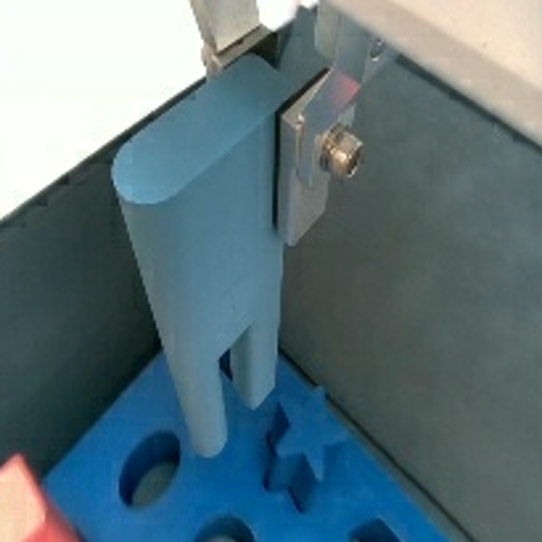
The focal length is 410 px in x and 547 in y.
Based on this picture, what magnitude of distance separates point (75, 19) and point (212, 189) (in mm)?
228

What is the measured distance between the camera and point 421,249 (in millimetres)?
331

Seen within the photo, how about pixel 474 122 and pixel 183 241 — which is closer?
pixel 183 241

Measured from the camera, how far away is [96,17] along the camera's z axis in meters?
0.287

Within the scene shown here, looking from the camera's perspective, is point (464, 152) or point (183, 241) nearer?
point (183, 241)

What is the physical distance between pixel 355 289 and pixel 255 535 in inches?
6.57

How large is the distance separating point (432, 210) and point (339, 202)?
0.073 meters

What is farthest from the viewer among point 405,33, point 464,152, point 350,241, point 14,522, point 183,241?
point 350,241

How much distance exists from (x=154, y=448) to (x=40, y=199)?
15.0cm

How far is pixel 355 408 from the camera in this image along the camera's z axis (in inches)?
13.89

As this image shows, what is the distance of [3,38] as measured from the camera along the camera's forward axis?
0.824 feet

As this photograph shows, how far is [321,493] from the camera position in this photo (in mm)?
278

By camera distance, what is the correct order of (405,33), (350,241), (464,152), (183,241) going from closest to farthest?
(405,33), (183,241), (464,152), (350,241)

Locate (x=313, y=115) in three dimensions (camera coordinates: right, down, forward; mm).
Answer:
(12, -33, 118)

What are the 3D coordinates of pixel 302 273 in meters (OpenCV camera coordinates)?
(0.028, 0.002, 0.369)

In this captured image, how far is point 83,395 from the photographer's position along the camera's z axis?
0.312 meters

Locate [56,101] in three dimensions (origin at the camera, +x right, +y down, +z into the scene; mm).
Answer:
(-150, -89, 280)

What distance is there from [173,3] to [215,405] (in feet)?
0.798

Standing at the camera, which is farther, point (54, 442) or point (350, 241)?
point (350, 241)

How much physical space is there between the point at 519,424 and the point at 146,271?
296 mm

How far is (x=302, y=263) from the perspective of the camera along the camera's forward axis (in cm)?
36.9

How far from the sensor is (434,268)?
32.7 centimetres

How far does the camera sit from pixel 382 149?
1.119 ft
